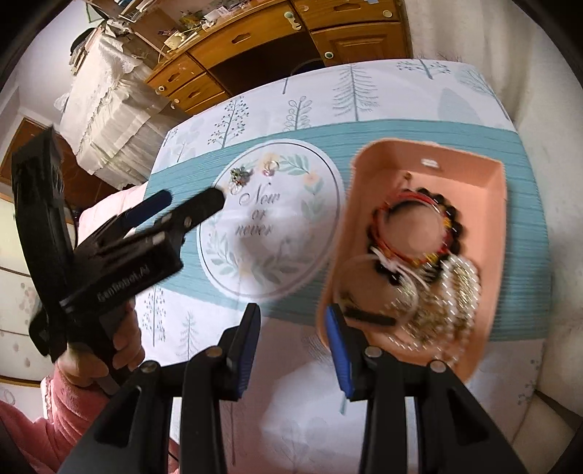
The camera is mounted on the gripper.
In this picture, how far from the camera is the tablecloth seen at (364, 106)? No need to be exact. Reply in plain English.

The tablecloth seen at (364, 106) sits about 22 cm away.

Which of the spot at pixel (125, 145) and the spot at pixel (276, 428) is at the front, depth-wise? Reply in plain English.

The closer one is the spot at pixel (276, 428).

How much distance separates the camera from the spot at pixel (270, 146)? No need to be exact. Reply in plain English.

27 cm.

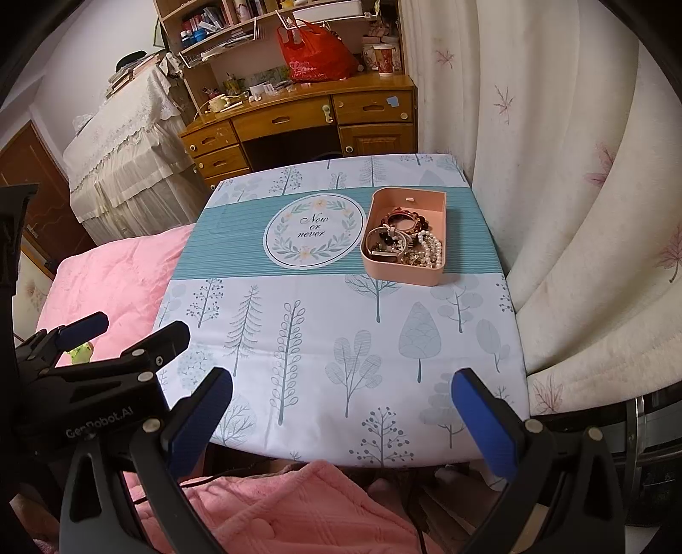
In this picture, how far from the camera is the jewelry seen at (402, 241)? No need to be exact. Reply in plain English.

The jewelry seen at (402, 241) sits about 41 cm away.

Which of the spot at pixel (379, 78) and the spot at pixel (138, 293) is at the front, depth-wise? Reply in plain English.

The closer one is the spot at pixel (138, 293).

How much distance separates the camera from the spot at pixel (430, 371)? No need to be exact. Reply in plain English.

32 cm.

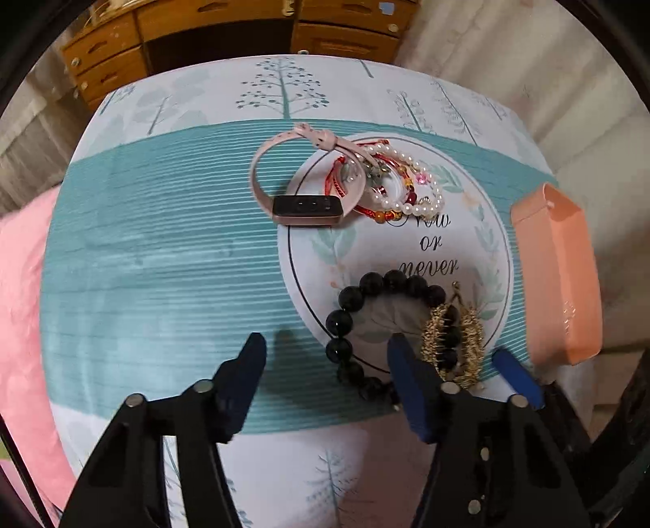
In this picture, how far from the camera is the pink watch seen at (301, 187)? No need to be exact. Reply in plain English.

The pink watch seen at (301, 187) sits about 17 cm away.

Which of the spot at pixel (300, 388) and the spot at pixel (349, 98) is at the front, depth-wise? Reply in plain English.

The closer one is the spot at pixel (300, 388).

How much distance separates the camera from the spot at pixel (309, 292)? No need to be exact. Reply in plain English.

15 cm.

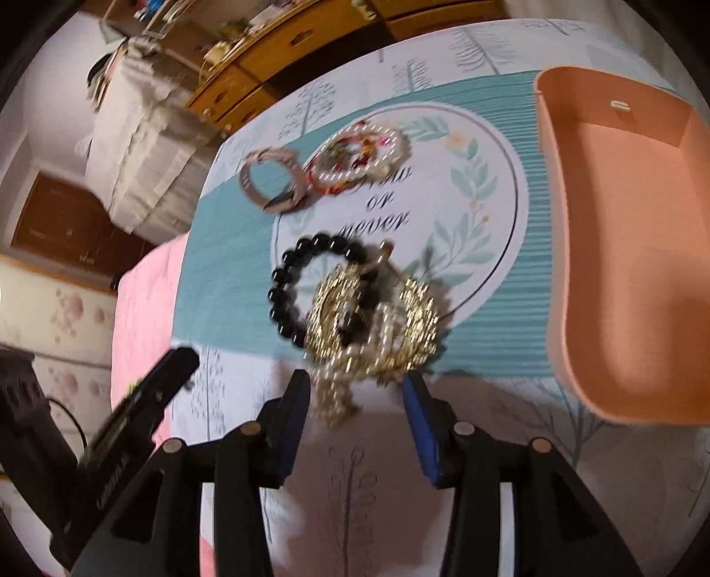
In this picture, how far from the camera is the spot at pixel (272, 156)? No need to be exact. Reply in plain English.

The spot at pixel (272, 156) sits about 18 cm away.

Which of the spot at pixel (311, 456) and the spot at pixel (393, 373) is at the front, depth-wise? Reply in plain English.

The closer one is the spot at pixel (393, 373).

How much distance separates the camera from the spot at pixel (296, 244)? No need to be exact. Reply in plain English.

20 cm.

